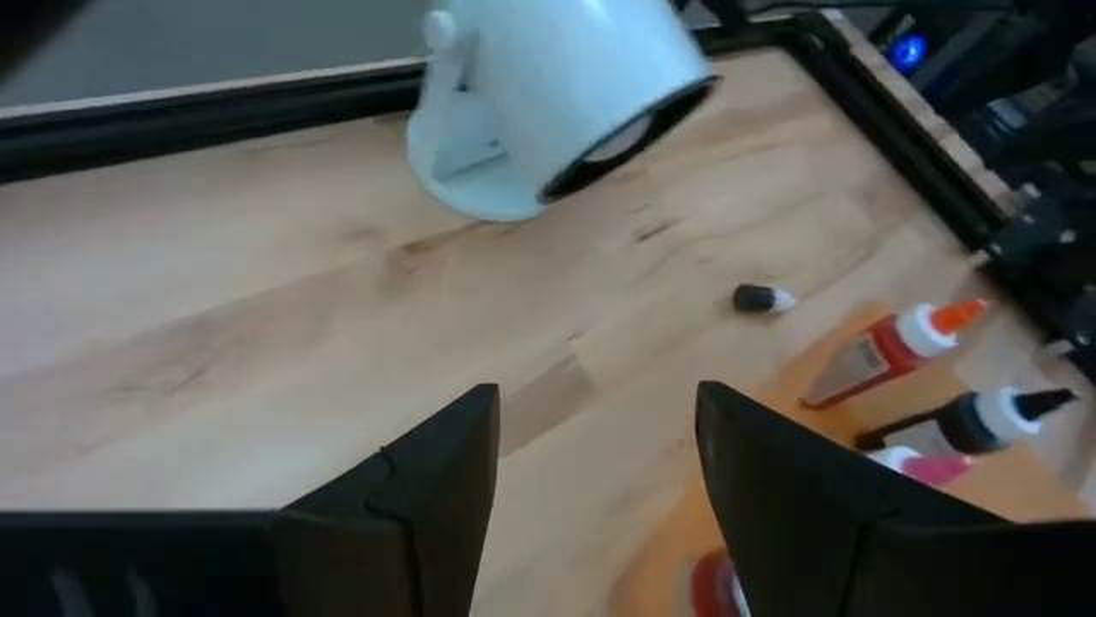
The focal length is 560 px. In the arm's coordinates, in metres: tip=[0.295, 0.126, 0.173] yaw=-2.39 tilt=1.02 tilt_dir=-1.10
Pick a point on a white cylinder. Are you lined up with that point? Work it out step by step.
White cylinder: at (591, 71)
Where the gripper would land if it went straight down: (413, 569)
Error right in the picture ≈ 0.020 m
Error up in the picture ≈ 0.173 m
Picture right, in the arm's axes = (cos(yaw), sin(yaw)) = (cos(-2.39), sin(-2.39)) = (-0.731, -0.683)
Picture up, in the arm's axes = (-sin(yaw), cos(yaw)) = (0.683, -0.731)
Move = error right × picture right + error up × picture up = 0.020 × (-0.731, -0.683) + 0.173 × (0.683, -0.731) = (0.104, -0.140) m
Goal = tip + move = (0.295, 0.126) + (0.104, -0.140) = (0.399, -0.014) m
Distance to move = √(0.104² + (-0.140)²) = 0.174 m
Lined up (within 0.02 m)? 0.174 ≥ 0.02, so no
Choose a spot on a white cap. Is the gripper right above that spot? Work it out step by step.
White cap: at (927, 341)
Where the gripper would land if it went straight down: (413, 569)
Error right in the picture ≈ 0.240 m
Error up in the picture ≈ 0.112 m
Picture right, in the arm's axes = (cos(yaw), sin(yaw)) = (cos(-2.39), sin(-2.39)) = (-0.731, -0.683)
Picture up, in the arm's axes = (-sin(yaw), cos(yaw)) = (0.683, -0.731)
Move = error right × picture right + error up × picture up = 0.240 × (-0.731, -0.683) + 0.112 × (0.683, -0.731) = (-0.099, -0.246) m
Goal = tip + move = (0.295, 0.126) + (-0.099, -0.246) = (0.196, -0.120) m
Distance to move = √((-0.099)² + (-0.246)²) = 0.265 m
Lined up (within 0.02 m)? 0.265 ≥ 0.02, so no
